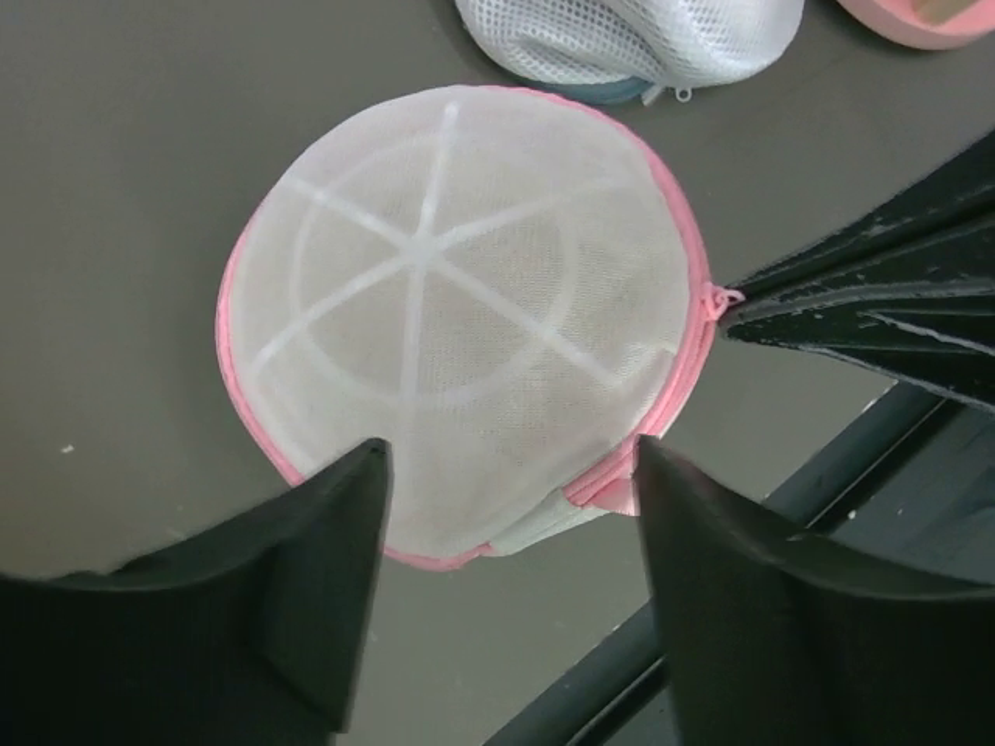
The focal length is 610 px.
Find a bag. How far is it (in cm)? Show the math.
Pixel: (467, 296)
Edges: (395, 459), (568, 103)
Span in pixels = √((568 − 395)² + (459 − 103)²) = 396 px
Physical span ≈ 12.1 cm
Distance = focal length × physical span / span in pixels = 610 × 12.1 / 396 = 18.6 cm
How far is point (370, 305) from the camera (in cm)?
17.6
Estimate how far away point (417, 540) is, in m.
0.167
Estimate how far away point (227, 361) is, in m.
0.197
